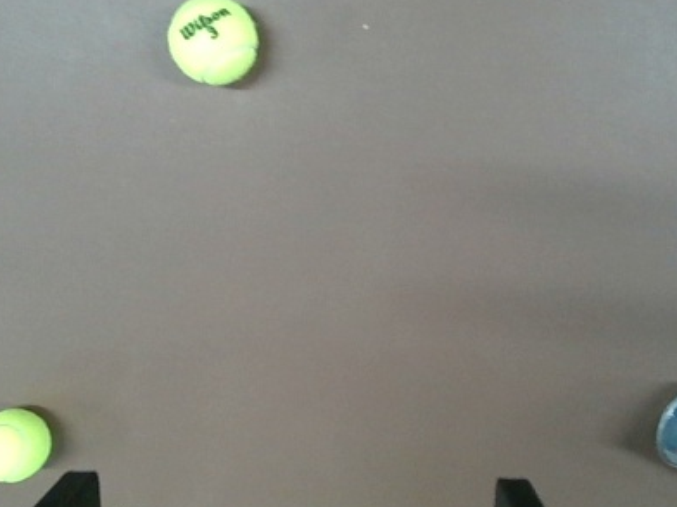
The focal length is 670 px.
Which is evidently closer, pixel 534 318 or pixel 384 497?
pixel 534 318

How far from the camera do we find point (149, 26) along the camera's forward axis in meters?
0.569

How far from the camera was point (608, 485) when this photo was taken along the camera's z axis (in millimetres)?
658

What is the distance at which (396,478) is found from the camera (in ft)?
2.178

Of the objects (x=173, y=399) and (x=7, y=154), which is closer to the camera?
(x=7, y=154)

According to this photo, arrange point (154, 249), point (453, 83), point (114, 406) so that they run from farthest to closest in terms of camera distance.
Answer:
1. point (114, 406)
2. point (154, 249)
3. point (453, 83)

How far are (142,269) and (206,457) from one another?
0.201 m

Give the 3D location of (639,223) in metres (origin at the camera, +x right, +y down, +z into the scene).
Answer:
(0.269, -0.027, 0.595)

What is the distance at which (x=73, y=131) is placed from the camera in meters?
0.593

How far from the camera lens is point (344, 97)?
1.896ft

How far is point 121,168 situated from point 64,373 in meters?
0.213

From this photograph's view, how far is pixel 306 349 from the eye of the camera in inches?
24.99

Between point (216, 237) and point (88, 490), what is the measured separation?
471 mm

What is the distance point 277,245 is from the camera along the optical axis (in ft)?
2.006

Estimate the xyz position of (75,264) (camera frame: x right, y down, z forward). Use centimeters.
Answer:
(-24.5, 1.1, 62.3)

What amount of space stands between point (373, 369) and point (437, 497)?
0.153m

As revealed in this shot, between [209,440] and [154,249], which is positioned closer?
[154,249]

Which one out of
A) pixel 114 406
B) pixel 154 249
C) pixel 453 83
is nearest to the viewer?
pixel 453 83

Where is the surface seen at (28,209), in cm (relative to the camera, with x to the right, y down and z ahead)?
(-28.4, -4.0, 61.2)

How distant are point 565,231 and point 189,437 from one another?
411mm

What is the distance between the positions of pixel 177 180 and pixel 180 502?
33.2cm

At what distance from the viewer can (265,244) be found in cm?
61.1

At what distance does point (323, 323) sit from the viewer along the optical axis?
2.060 ft
